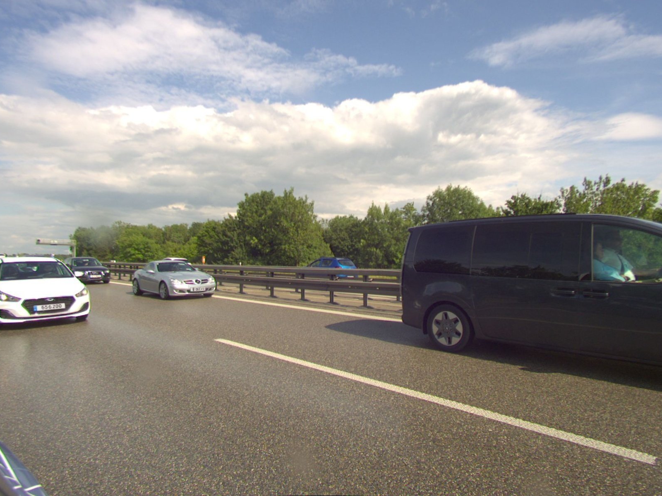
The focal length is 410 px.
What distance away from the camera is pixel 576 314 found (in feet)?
16.2

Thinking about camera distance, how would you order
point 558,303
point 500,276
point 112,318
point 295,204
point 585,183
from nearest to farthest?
1. point 558,303
2. point 500,276
3. point 112,318
4. point 585,183
5. point 295,204

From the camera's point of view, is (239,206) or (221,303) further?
(239,206)

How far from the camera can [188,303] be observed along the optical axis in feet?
42.8

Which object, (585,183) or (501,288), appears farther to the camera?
(585,183)

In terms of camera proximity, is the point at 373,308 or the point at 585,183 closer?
the point at 373,308

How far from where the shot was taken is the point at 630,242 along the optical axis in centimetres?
484

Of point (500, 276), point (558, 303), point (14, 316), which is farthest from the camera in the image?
point (14, 316)

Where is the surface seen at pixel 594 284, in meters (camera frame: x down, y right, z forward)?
(0.41, 3.05, 4.82)

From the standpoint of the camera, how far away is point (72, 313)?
9.25 m

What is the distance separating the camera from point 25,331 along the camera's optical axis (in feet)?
27.2

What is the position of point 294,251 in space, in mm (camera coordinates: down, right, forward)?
(495, -4848, 54625)

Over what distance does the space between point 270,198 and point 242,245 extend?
828 cm

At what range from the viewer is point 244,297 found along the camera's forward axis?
576 inches

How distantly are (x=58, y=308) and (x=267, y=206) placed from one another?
54.6 metres

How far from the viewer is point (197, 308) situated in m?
11.6

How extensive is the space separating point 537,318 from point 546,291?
1.15 feet

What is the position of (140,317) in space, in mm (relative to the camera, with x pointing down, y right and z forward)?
(1614, -4593, 9882)

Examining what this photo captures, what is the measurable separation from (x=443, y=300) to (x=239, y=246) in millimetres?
58501

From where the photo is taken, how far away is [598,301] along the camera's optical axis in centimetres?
480

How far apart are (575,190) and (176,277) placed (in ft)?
101

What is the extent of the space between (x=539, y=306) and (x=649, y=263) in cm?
121

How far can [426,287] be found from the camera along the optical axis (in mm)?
6417
